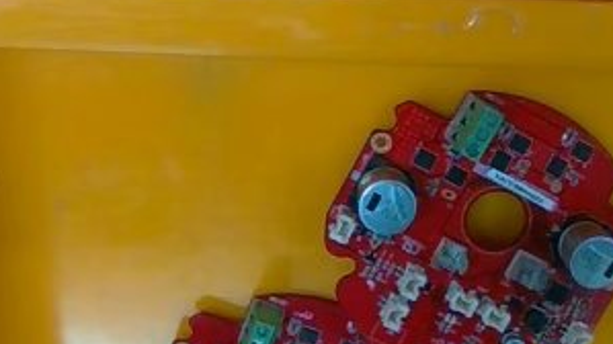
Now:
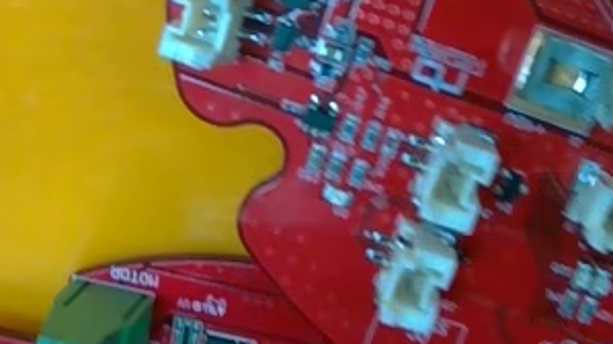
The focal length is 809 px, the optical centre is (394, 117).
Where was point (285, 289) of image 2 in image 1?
[347, 312]
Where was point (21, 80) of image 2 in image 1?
[252, 224]
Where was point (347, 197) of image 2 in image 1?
[374, 284]
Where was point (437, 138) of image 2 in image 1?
[407, 268]
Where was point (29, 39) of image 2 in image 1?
[260, 211]
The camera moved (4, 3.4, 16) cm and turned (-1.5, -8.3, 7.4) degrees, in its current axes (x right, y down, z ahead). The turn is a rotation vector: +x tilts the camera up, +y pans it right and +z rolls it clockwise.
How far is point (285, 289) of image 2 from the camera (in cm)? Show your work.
Match in image 1: (347, 312)
Lens distortion: small
Corrected for the turn = (347, 312) rotated by (1.5, 8.3, -7.4) degrees = (488, 287)
Shift in x = 488 − 285 = 203 px
Pixels from centre = 488 − 394 = 94 px
Depth = (focal length × move right − pixels from centre × move ahead) ÷ shift = (809 × 4 − 94 × 16) ÷ 203 = (3236 − 1504) ÷ 203 = 1732 ÷ 203 = 8.5 cm
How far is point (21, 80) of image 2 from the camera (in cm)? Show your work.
Match in image 1: (252, 224)
Lens distortion: small
Corrected for the turn = (252, 224) rotated by (1.5, 8.3, -7.4) degrees = (384, 211)
Shift in x = 384 − 21 = 363 px
Pixels from centre = 384 − 394 = -10 px
Depth = (focal length × move right − pixels from centre × move ahead) ÷ shift = (809 × 4 − (-10) × 16) ÷ 363 = (3236 − (-160)) ÷ 363 = 3396 ÷ 363 = 9.4 cm
